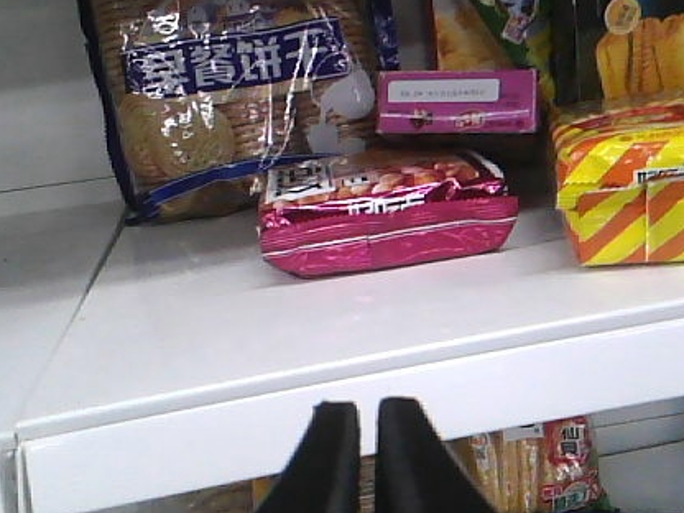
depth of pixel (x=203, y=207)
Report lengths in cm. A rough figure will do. The distance between the lens and pixel (x=203, y=207) is 53 cm.
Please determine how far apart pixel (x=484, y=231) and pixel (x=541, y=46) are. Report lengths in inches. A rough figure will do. The real-world distance between pixel (x=484, y=231) and pixel (x=541, y=46) is approximately 8 in.
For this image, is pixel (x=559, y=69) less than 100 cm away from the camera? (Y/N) Y
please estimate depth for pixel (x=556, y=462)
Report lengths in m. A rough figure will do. From where the picture was taken, pixel (x=556, y=462) is about 0.63 m away.
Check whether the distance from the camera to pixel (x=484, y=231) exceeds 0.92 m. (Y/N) N
